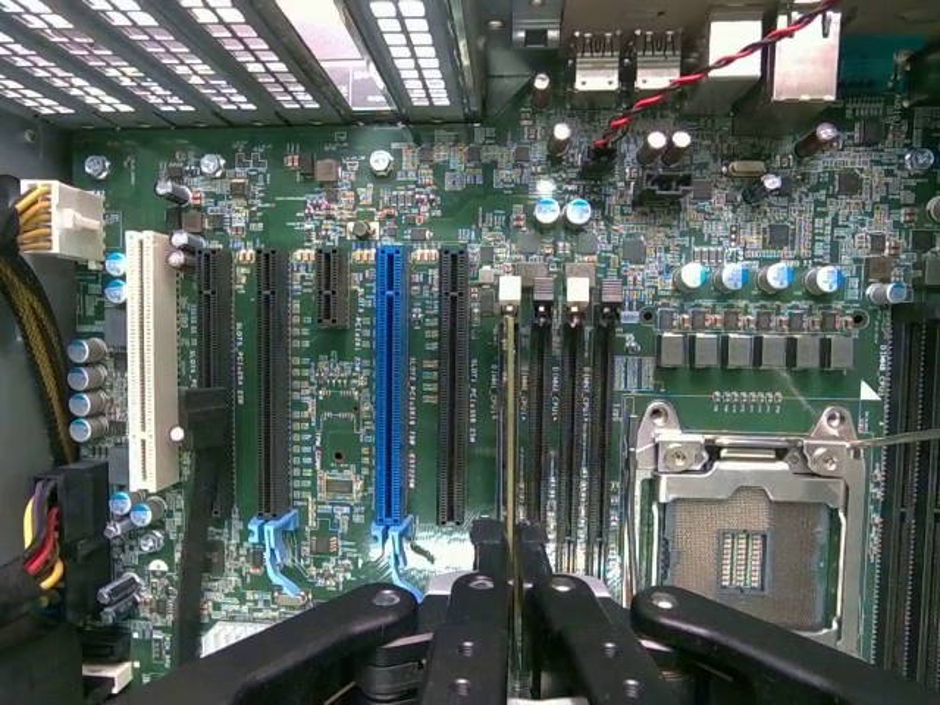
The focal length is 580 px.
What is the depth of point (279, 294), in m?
0.195
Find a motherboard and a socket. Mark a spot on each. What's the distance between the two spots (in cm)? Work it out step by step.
Motherboard: at (369, 193), depth ~ 19.6 cm
Socket: at (742, 545), depth ~ 18.9 cm
Gap in the image plane ~ 17.1 cm
Depth gap = 19.6 - 18.9 = 0.7 cm
Straight-line distance = sqrt(gap in the image plane**2 + depth gap**2) = sqrt(17.1**2 + 0.7**2) = 17.1 cm
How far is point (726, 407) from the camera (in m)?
0.190
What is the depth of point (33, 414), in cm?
19.7
